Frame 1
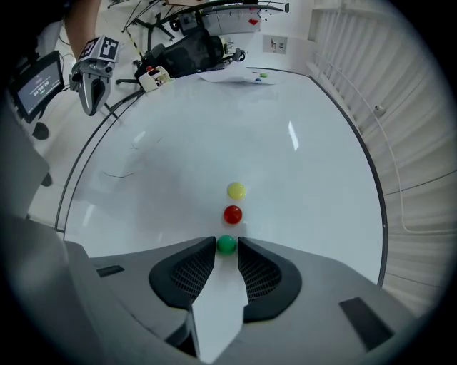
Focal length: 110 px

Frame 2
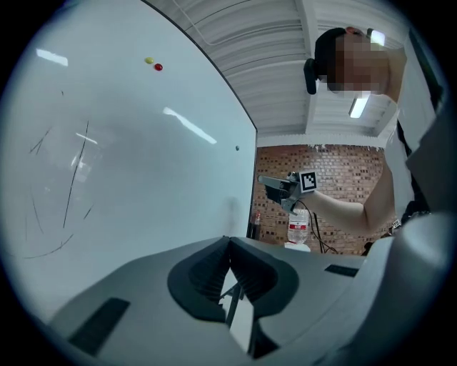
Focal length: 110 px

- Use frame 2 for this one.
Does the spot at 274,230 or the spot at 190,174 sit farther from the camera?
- the spot at 274,230
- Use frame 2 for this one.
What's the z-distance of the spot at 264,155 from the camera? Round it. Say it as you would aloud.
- two hundred seven centimetres
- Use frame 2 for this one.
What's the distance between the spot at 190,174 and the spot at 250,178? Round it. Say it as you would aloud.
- thirty-seven centimetres
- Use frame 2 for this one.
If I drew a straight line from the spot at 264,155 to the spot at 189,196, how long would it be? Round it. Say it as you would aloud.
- two hundred seven centimetres
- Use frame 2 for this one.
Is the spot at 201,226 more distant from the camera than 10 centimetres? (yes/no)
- yes
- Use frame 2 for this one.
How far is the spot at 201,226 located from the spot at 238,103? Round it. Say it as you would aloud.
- fifty-nine centimetres
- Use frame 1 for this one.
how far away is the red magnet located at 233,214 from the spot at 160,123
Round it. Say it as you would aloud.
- twenty-nine centimetres
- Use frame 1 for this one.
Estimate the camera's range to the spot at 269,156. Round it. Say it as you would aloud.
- fifteen centimetres
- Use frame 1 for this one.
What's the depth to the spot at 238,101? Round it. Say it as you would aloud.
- twenty-three centimetres
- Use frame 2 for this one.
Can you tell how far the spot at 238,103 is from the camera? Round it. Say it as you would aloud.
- forty-nine centimetres
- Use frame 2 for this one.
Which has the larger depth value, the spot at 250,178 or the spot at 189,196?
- the spot at 250,178
